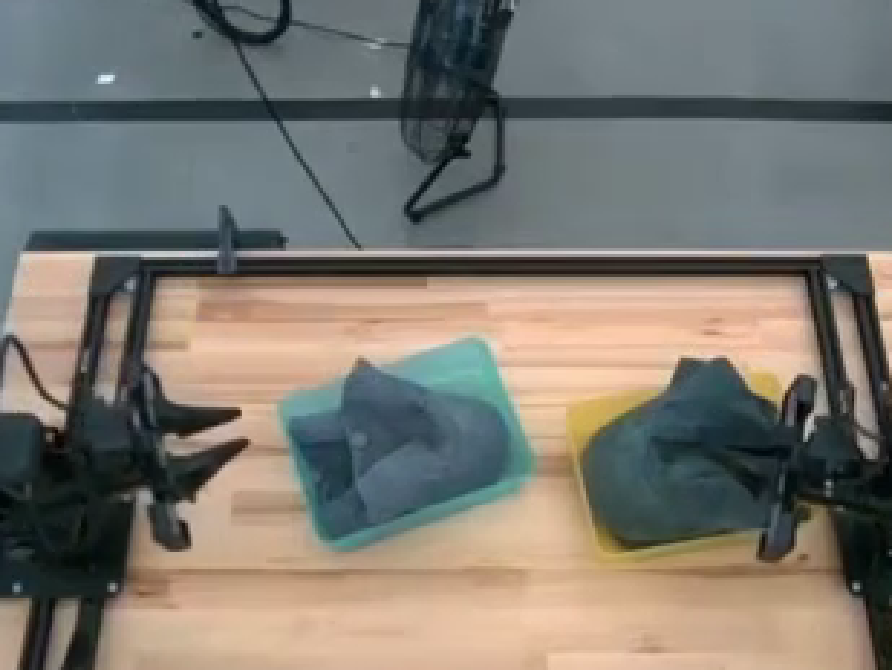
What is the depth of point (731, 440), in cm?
88.0
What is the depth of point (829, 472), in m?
0.80
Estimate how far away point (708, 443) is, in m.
0.88
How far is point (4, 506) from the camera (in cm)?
83.6
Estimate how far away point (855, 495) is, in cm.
84.9
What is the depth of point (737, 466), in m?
0.89
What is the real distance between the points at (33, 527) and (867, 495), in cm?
79.8
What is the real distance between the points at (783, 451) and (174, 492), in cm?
56.9
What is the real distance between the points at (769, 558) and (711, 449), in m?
0.11
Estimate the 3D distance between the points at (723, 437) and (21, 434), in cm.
62.4
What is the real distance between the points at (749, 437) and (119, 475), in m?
0.58
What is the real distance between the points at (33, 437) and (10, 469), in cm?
3.2
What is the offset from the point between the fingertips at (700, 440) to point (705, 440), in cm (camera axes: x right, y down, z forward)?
0.4, 0.0, -0.7
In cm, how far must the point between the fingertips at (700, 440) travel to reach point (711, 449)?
1.5
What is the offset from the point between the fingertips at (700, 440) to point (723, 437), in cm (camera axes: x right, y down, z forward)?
2.0, -0.3, -0.9
